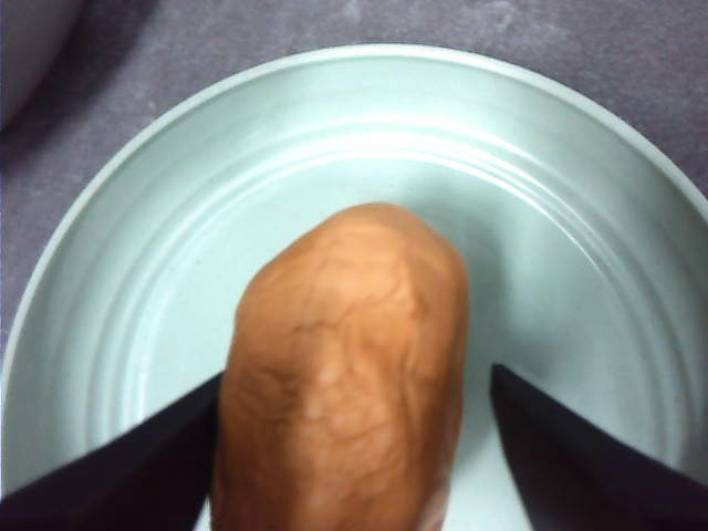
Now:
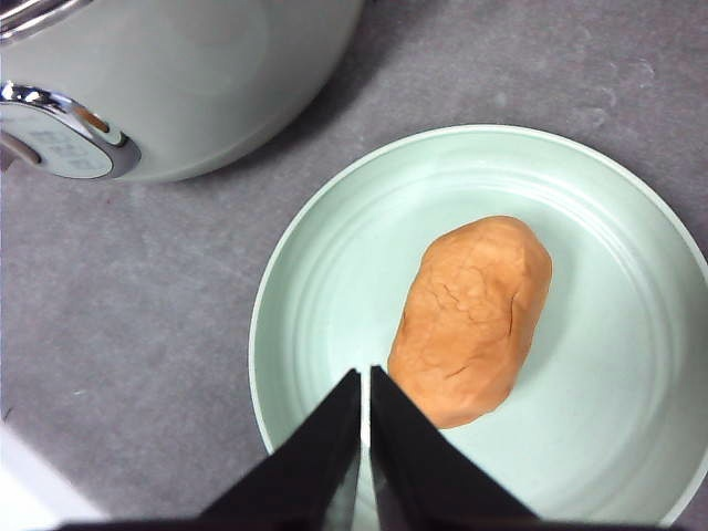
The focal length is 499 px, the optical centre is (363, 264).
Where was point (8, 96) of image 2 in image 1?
out of view
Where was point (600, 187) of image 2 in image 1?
[525, 125]
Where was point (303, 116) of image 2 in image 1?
[60, 87]
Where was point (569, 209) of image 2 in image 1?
[483, 169]
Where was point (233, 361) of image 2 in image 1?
hidden
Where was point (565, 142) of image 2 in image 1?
[461, 57]
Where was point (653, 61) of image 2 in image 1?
out of view
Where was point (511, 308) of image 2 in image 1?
[404, 391]
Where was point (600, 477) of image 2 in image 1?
out of view
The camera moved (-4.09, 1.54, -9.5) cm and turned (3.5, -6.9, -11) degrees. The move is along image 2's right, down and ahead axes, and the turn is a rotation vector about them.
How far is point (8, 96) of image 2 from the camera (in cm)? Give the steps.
Same point in image 1: out of view, so can't triangulate
Estimated depth ≈ 20.2 cm
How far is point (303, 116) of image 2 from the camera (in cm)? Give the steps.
Same point in image 1: (60, 87)
Lens distortion: small
Corrected for the turn = (60, 87) rotated by (-3.5, 6.9, 11) degrees = (175, 85)
Parallax in x = 175 − 303 = -128 px
Pixels from centre = 175 − 363 = -188 px
Depth = (focal length × move right − pixels from centre × move ahead) / parallax = (499 × (-4.09) − (-188) × (-9.5)) / (-128) = (-2040.91 − 1786) / (-128) = -3826.91 / (-128) = 29.9 cm
